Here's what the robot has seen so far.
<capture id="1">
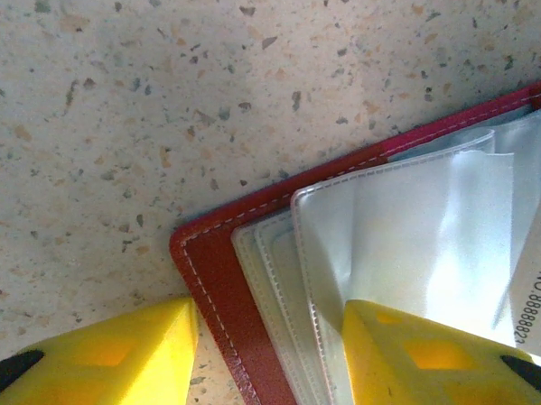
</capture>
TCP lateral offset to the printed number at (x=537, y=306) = 81 millimetres right
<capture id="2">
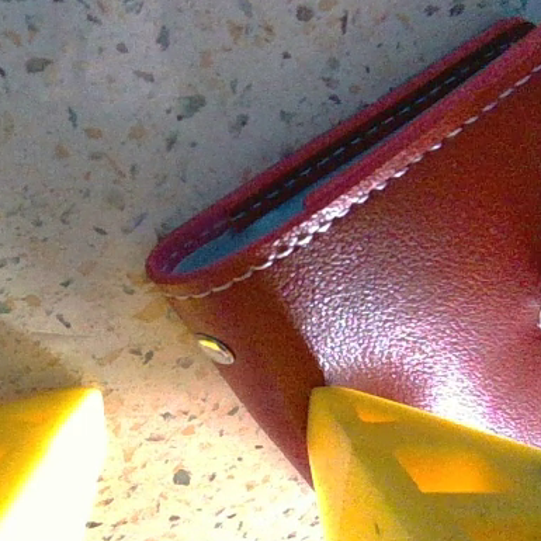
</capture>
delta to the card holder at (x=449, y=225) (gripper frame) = 37 millimetres right / 34 millimetres up / 4 millimetres forward
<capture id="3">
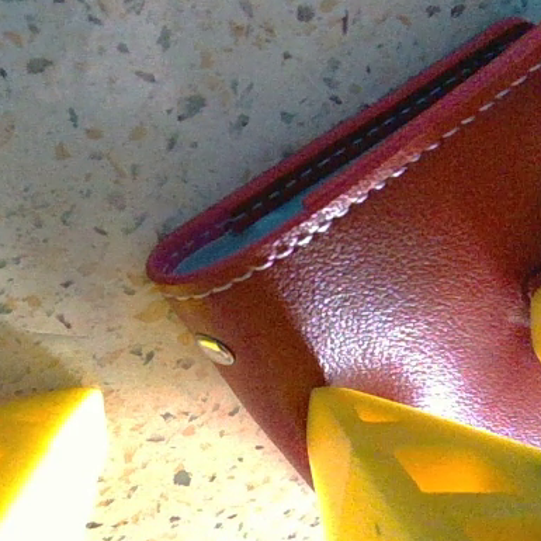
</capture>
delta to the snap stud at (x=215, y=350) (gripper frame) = 2 millimetres right / 17 millimetres up / 4 millimetres back
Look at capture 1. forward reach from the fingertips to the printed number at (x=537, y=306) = 12 millimetres
